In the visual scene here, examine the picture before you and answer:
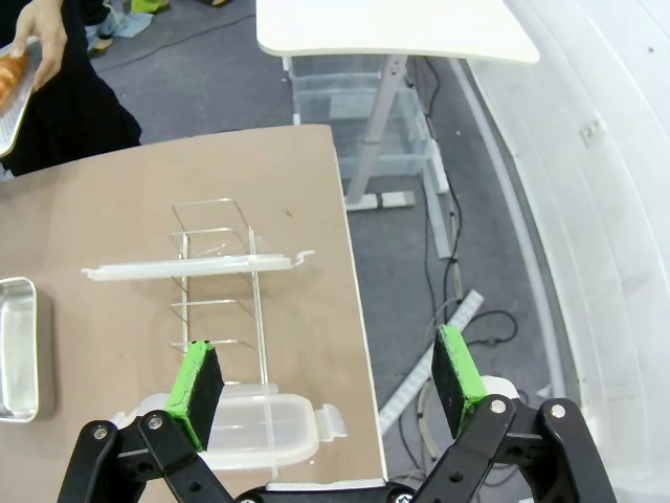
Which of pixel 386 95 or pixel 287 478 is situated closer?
pixel 287 478

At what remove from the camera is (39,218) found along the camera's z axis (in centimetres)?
45.2

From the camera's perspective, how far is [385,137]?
67.12 inches

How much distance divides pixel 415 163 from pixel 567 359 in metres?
1.11

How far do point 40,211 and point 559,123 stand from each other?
5.305 ft

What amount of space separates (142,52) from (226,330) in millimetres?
2067

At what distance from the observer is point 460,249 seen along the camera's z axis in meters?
1.61

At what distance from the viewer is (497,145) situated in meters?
1.74

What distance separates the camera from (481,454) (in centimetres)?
7.8

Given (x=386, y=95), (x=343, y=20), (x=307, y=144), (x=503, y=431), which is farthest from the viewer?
(x=386, y=95)

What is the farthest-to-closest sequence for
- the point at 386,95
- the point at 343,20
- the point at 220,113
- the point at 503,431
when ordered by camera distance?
the point at 220,113, the point at 386,95, the point at 343,20, the point at 503,431

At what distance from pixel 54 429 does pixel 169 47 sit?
6.905 ft

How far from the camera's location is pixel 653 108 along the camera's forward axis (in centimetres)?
81.7

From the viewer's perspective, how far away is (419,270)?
155.6 cm

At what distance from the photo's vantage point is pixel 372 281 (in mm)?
1510

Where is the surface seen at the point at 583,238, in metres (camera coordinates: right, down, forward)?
(0.913, -0.073, 1.223)

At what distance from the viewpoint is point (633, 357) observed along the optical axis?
0.99 meters

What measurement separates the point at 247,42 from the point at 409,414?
2031 millimetres

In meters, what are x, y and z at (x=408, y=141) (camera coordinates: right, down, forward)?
(0.330, -0.553, 1.740)

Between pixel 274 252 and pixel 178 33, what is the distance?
82.27 inches

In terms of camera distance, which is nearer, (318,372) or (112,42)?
(318,372)

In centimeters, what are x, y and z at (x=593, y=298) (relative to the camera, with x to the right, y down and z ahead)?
(94.1, 14.9, 119.2)

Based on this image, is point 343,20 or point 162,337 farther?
point 343,20
